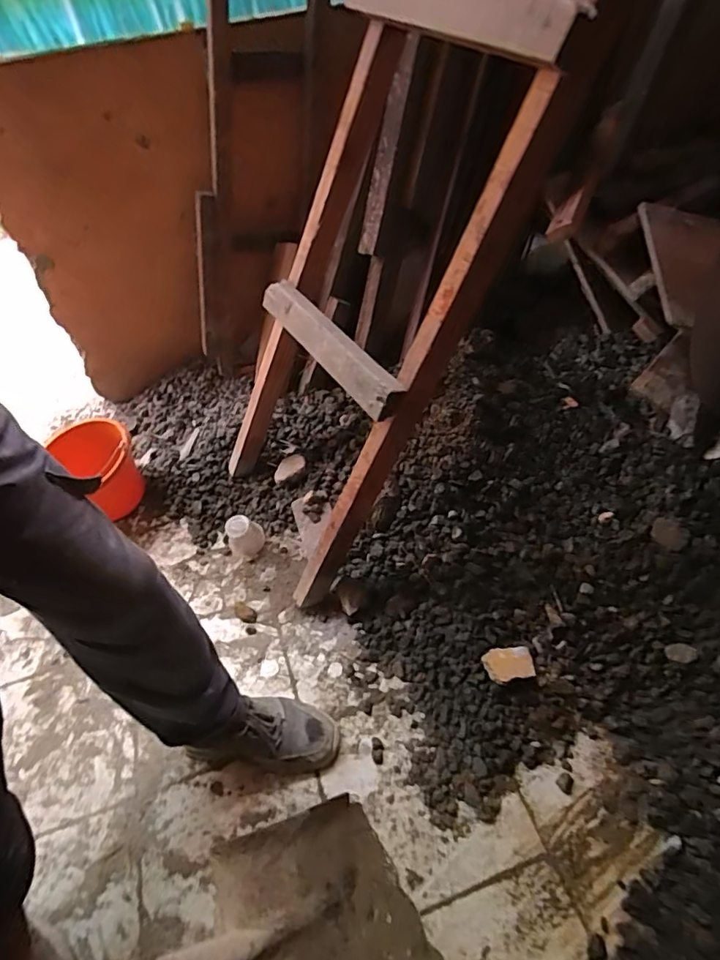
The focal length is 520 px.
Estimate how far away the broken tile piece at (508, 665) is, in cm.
89.8
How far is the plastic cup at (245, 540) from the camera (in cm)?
118.8
